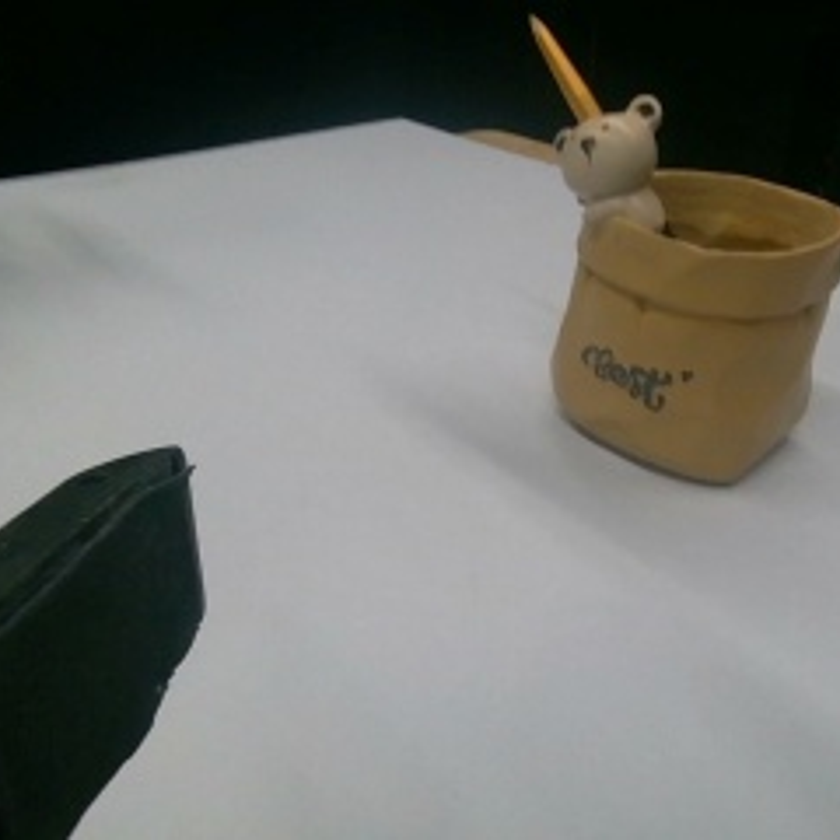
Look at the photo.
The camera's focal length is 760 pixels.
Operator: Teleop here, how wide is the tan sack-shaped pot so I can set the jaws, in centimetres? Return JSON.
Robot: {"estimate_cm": 7.1}
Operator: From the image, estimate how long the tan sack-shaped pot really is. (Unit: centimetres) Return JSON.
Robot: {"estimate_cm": 10.1}
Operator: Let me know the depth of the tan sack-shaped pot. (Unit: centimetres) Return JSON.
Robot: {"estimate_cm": 21.0}
